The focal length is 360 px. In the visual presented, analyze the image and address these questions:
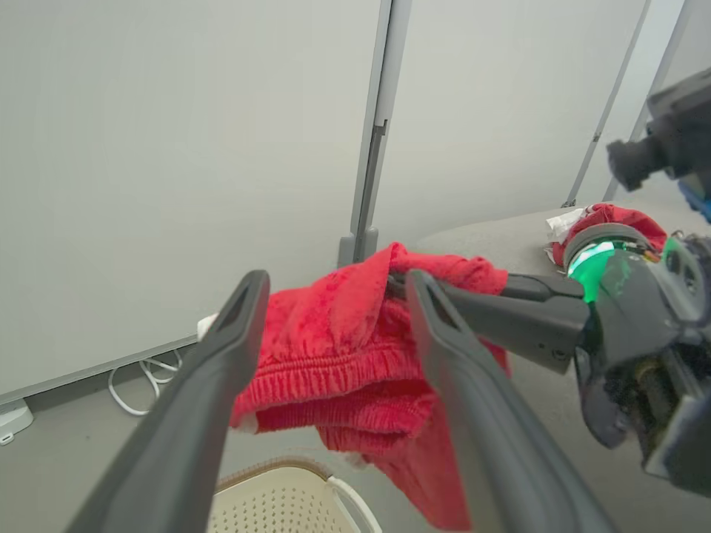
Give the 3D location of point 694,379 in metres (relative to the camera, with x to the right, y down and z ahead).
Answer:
(0.107, 0.036, 0.112)

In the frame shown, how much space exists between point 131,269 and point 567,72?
1.30 meters

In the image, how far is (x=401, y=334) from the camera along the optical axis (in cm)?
15.5

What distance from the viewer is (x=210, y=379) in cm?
7.1

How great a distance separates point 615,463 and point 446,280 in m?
0.38

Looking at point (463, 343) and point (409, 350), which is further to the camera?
point (409, 350)

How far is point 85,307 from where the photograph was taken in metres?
0.58

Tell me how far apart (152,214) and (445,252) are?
1.593 ft

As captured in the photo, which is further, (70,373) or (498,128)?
(498,128)

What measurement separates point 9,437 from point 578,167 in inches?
73.51

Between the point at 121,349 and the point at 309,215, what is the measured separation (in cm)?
44.0

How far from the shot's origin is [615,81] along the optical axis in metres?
1.30

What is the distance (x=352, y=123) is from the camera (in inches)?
28.94

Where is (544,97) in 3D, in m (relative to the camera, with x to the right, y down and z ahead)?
(0.581, -0.520, 1.086)

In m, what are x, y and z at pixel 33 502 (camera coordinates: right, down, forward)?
(-0.472, 0.348, 0.501)

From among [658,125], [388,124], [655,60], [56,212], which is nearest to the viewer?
[658,125]

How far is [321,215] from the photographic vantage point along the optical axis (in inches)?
31.33

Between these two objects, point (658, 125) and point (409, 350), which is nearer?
point (658, 125)

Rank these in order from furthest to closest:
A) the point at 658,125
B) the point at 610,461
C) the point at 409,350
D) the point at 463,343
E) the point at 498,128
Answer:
1. the point at 498,128
2. the point at 610,461
3. the point at 409,350
4. the point at 658,125
5. the point at 463,343

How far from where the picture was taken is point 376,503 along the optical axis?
0.57 metres

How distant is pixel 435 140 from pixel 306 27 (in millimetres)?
432

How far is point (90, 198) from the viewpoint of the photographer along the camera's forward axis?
51.3 cm

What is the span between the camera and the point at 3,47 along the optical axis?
1.256ft
